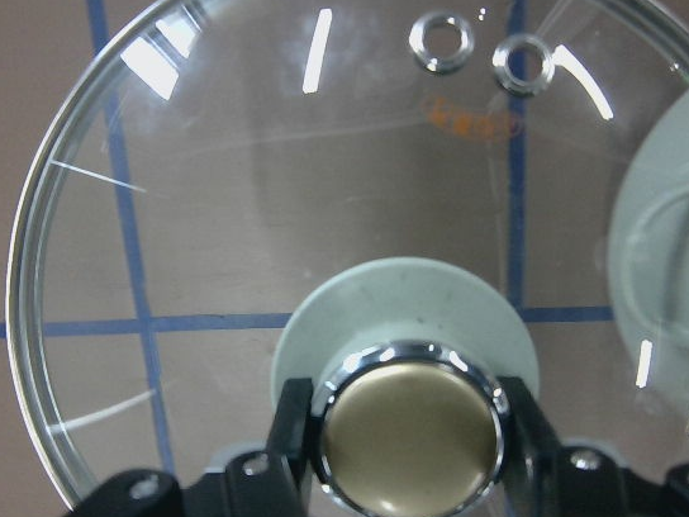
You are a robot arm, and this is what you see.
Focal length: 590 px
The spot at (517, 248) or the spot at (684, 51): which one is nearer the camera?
spot at (684, 51)
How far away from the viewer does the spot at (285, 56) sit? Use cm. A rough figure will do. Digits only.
34
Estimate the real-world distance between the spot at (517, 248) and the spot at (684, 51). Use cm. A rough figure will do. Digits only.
21
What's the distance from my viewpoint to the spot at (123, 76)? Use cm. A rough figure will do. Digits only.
17
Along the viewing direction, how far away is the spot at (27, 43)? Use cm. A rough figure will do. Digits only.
35
